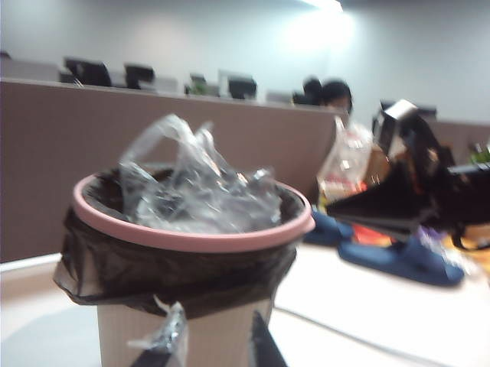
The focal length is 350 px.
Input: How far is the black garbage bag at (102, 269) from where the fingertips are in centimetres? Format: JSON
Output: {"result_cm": 25.3}
